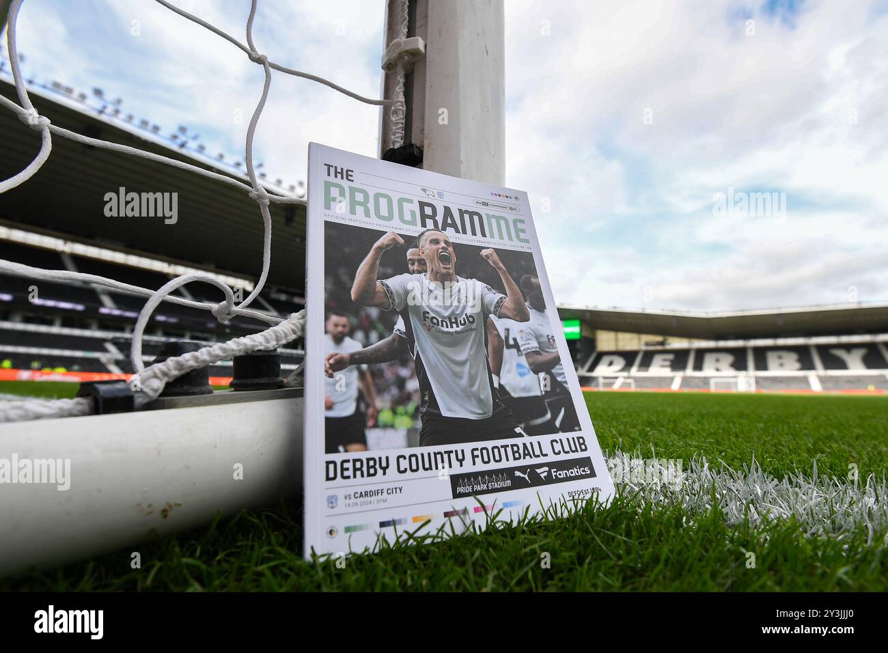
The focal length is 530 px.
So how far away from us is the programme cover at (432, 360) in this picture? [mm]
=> 329 mm
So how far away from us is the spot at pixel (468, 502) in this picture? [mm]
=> 296 mm
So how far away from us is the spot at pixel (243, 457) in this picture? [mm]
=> 280 mm
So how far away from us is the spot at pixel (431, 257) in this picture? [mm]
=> 353 mm
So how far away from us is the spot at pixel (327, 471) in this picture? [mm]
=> 273 mm
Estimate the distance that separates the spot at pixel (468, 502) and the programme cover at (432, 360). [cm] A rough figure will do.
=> 9 cm
